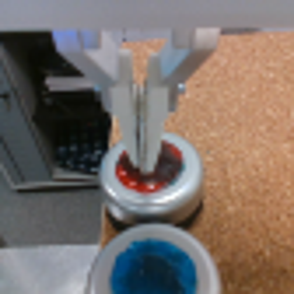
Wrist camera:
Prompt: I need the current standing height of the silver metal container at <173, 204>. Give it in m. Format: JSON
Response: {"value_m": 0.037}

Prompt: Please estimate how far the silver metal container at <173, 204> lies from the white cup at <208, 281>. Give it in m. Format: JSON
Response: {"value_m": 0.052}

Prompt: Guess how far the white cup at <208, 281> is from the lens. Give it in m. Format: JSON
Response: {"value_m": 0.181}

